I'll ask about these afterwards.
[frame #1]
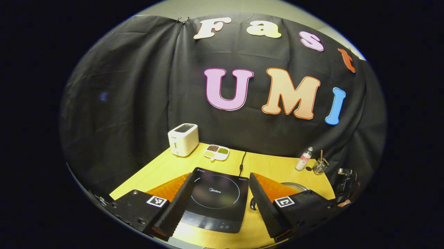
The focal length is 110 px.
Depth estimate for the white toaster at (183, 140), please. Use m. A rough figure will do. 0.57 meters.
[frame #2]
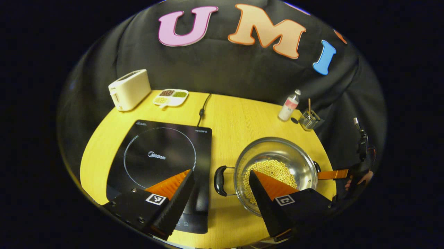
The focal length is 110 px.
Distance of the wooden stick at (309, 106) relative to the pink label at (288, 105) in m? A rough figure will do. 0.17 meters.
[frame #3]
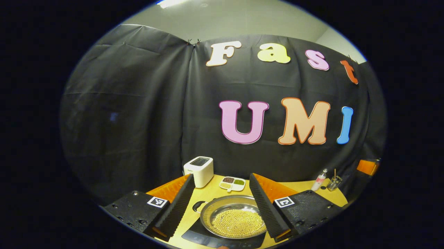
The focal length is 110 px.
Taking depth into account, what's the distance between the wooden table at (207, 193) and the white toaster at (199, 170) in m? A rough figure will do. 0.17 meters.
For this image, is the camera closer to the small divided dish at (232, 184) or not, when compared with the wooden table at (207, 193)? No.
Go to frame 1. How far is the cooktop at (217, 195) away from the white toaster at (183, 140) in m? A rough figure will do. 0.37 meters.
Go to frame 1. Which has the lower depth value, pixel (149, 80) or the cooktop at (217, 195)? The cooktop at (217, 195).
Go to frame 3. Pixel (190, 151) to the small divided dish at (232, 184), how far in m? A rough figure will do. 0.39 meters.
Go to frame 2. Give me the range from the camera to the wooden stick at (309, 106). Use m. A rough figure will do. 0.44 meters.
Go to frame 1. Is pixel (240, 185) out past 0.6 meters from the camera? No.
